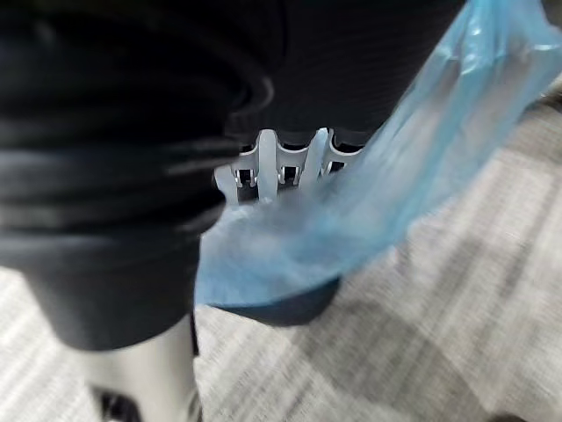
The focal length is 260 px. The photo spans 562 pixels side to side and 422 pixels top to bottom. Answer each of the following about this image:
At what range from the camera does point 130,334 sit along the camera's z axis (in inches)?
2.38

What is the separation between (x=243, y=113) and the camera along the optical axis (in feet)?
0.233

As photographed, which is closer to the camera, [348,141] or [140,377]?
[140,377]

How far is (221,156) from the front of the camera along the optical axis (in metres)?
0.068

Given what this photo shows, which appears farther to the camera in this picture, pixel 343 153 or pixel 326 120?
pixel 343 153

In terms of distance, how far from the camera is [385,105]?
78mm

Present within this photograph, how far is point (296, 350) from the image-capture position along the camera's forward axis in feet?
1.181

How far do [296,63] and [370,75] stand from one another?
0.062 feet

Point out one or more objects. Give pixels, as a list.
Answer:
- blue bag [369,211]

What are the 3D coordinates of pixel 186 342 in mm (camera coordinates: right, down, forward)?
(-25, 34, 76)

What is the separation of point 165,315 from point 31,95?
0.050 m

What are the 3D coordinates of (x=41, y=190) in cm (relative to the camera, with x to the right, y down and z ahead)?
(-4.2, -0.6, 4.8)

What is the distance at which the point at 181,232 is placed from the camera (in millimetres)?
61

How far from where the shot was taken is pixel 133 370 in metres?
0.064

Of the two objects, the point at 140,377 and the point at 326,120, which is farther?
the point at 326,120

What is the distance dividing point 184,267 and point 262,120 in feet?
0.164

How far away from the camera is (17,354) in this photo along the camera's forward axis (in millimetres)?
466

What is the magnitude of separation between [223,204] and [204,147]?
0.056 feet
